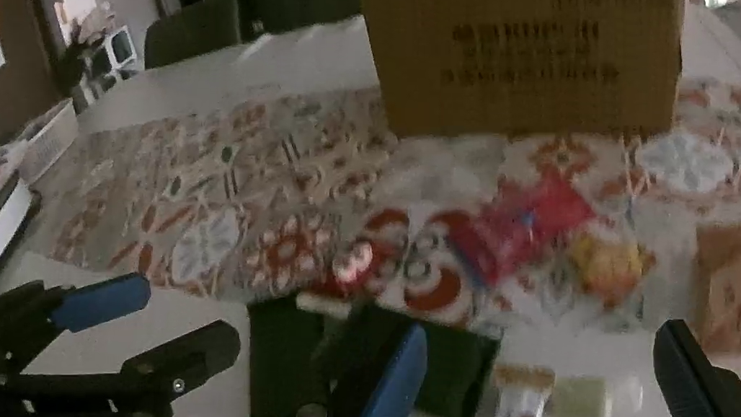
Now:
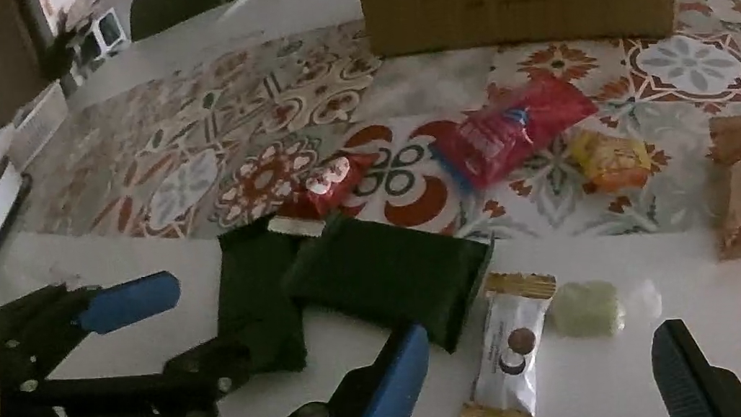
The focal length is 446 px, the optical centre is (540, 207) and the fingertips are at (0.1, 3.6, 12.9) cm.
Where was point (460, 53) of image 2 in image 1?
[473, 139]
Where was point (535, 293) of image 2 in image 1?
[537, 383]
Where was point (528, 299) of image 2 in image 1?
[532, 388]
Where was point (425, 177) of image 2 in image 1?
[441, 269]
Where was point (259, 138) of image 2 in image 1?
[280, 205]
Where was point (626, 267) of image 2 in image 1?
[615, 363]
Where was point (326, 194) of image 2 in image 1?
[352, 279]
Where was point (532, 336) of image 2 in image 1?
out of view
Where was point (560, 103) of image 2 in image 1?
[564, 207]
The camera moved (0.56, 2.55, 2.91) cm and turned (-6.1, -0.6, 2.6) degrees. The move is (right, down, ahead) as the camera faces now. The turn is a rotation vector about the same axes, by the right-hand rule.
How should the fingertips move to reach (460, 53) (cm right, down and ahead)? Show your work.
Match in image 1: (473, 139)
Lens distortion: too large to triangulate
Depth ≈ 31.6 cm
Right of the camera ≈ -6.0 cm
Down from the camera ≈ -11.5 cm
Offset = (right, down, depth) - fingertips = (-6.0, -11.5, 31.6) - (0.1, 3.6, 12.9) = (-6.1, -15.1, 18.7) cm
Between the fingers? no
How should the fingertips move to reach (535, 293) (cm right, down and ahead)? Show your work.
Match in image 1: (537, 383)
Lens distortion: too large to triangulate
Depth ≈ 16.0 cm
Right of the camera = (x - centre x) · depth / focal length = (535 - 540) · 16.0 / 446 = -0.2 cm
Down from the camera = (y - centre y) · depth / focal length = (293 - 207) · 16.0 / 446 = 3.1 cm
Offset = (right, down, depth) - fingertips = (-0.2, 3.1, 16.0) - (0.1, 3.6, 12.9) = (-0.3, -0.5, 3.1) cm
Between the fingers? no
